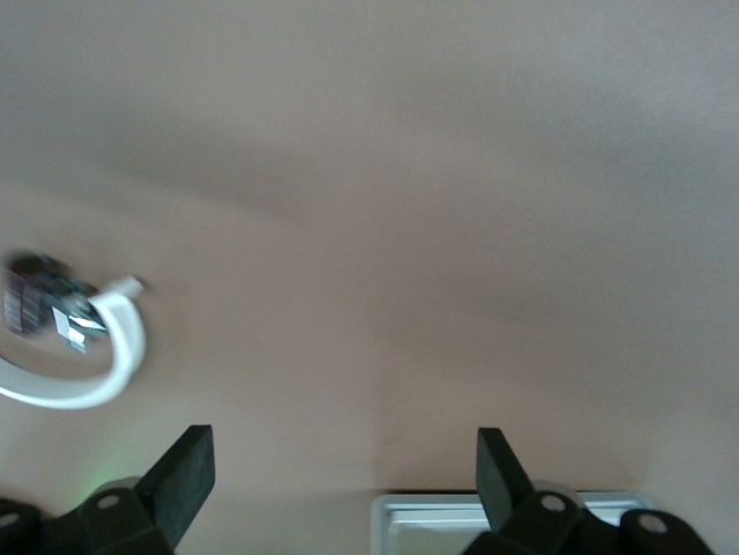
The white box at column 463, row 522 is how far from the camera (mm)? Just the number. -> 457
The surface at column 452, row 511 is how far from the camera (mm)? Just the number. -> 459
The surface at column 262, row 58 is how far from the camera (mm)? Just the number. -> 262
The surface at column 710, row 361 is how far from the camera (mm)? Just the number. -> 373
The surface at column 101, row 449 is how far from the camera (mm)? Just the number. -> 455
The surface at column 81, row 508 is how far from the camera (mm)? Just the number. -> 105
